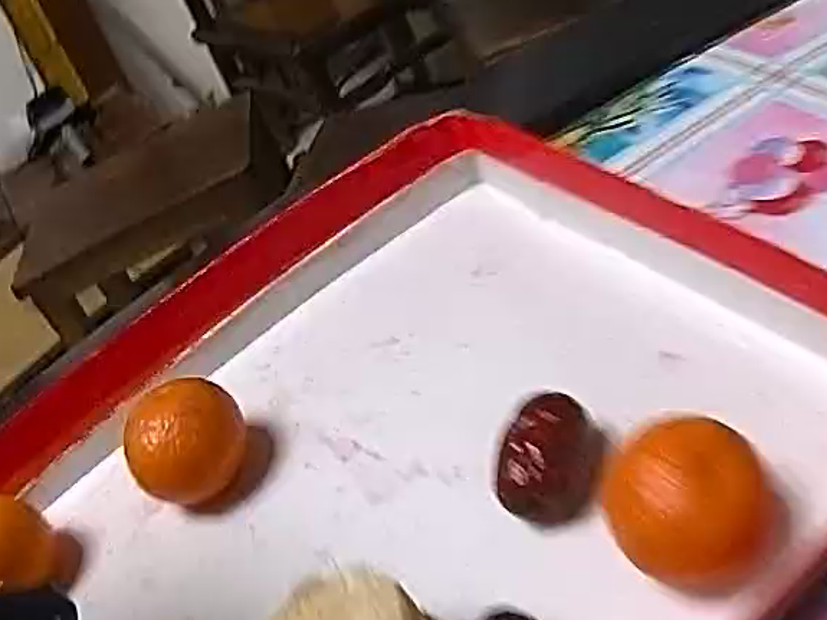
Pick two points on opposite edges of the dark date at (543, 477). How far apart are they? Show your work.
True span ≈ 3.1 cm
Endpoints: (534, 523), (562, 395)
Span in pixels = √((562 − 534)² + (523 − 395)²) = 131 px
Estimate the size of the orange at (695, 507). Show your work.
True span ≈ 3.6 cm
Endpoints: (621, 447), (758, 557)
Span in pixels = √((758 − 621)² + (557 − 447)²) = 176 px
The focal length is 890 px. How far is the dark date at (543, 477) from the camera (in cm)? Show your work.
Depth = focal length × true span ÷ span in pixels = 890 × 3.1 ÷ 131 = 21.1 cm
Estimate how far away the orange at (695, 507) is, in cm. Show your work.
Depth = focal length × true span ÷ span in pixels = 890 × 3.6 ÷ 176 = 18.2 cm
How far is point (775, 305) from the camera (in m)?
0.227
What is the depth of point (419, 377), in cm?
25.7
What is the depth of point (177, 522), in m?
0.244
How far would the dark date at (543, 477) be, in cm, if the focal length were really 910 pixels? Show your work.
Depth = focal length × true span ÷ span in pixels = 910 × 3.1 ÷ 131 = 21.5 cm
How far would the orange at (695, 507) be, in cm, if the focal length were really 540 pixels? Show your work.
Depth = focal length × true span ÷ span in pixels = 540 × 3.6 ÷ 176 = 11.0 cm
